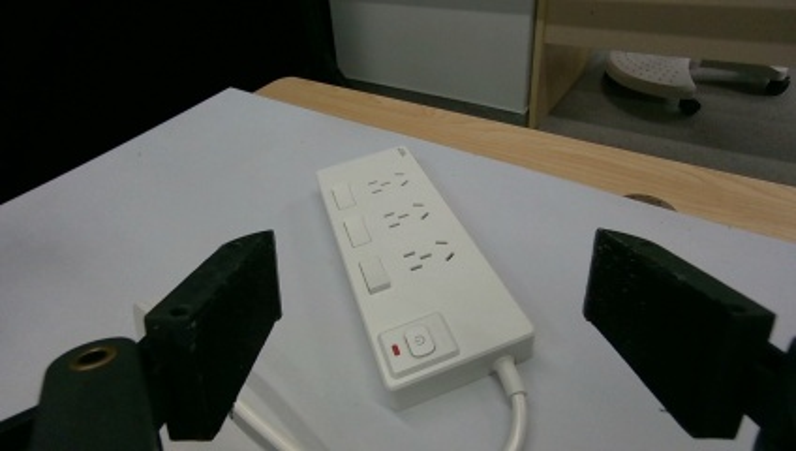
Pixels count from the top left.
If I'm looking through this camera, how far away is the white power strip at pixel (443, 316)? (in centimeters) approximately 23.0 cm
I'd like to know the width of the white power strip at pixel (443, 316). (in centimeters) approximately 8.3 cm
